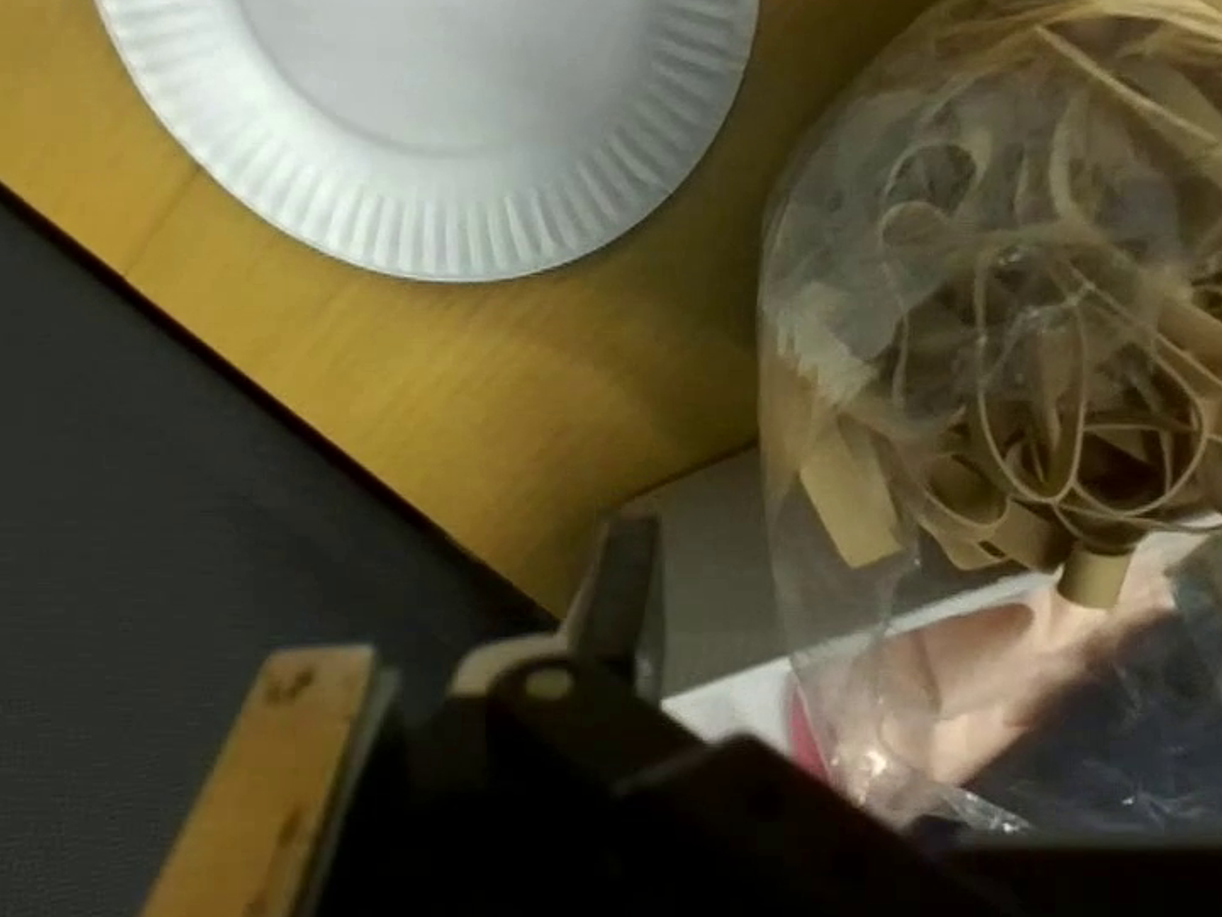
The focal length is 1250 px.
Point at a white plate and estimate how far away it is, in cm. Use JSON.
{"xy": [425, 0], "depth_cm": 42.0}
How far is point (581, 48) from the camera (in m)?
0.42
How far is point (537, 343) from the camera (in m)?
0.48
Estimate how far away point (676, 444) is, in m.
0.49
